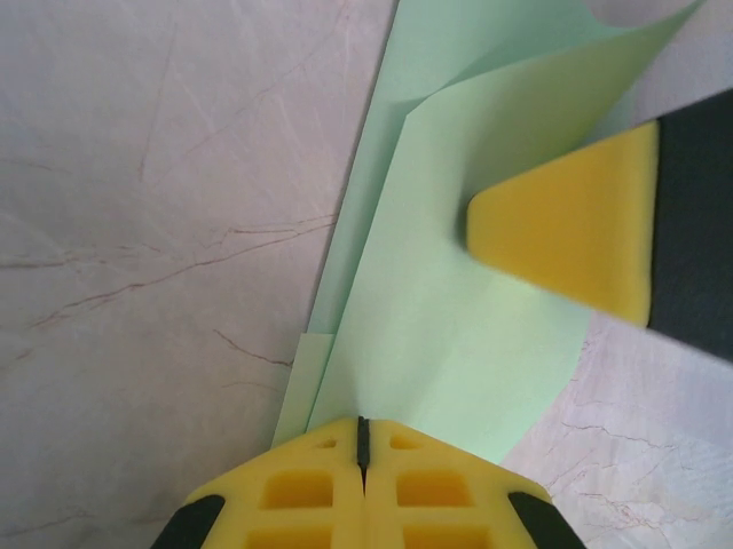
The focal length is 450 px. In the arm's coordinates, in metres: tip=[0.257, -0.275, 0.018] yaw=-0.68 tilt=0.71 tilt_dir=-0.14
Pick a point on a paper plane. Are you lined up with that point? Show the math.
Paper plane: at (458, 320)
Where the gripper would land if lowered straight down: (354, 439)
Offset right in the picture ~ 0.030 m
Offset up in the picture ~ 0.022 m
Picture right, in the arm's axes = (cos(yaw), sin(yaw)) = (cos(-0.68), sin(-0.68)) = (0.778, -0.629)
Picture up, in the arm's axes = (-sin(yaw), cos(yaw)) = (0.629, 0.778)
Move = offset right * picture right + offset up * picture up = 0.030 * (0.778, -0.629) + 0.022 * (0.629, 0.778) = (0.037, -0.002) m
Target = tip + move = (0.257, -0.275) + (0.037, -0.002) = (0.294, -0.277) m
Length of the move = sqrt(0.037**2 + (-0.002)**2) = 0.037 m
Lined up (within 0.02 m)? 0.037 >= 0.02, so no
